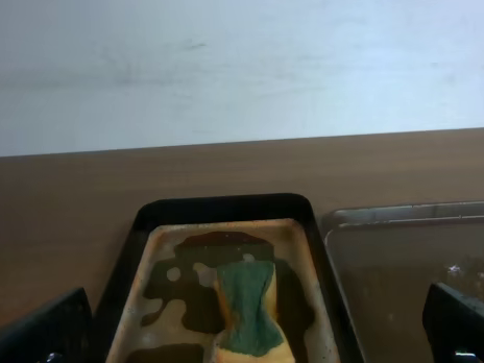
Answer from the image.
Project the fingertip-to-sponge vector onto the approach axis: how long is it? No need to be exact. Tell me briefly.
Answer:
9 cm along the approach axis.
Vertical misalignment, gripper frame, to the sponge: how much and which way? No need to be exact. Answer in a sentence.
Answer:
Nudge it 14 cm down.
